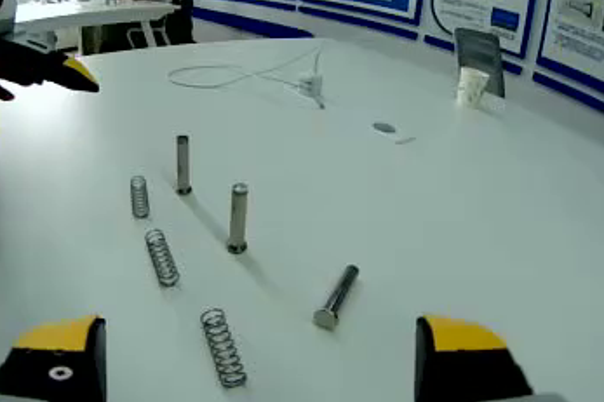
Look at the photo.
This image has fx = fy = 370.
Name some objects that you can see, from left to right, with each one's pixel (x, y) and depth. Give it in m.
metal spring: [138, 183], 0.334 m
metal spring: [167, 274], 0.249 m
metal spring: [230, 371], 0.183 m
metal bolt: [237, 242], 0.280 m
white power adapter: [308, 84], 0.634 m
metal bolt: [326, 317], 0.216 m
white paper cup: [472, 82], 0.700 m

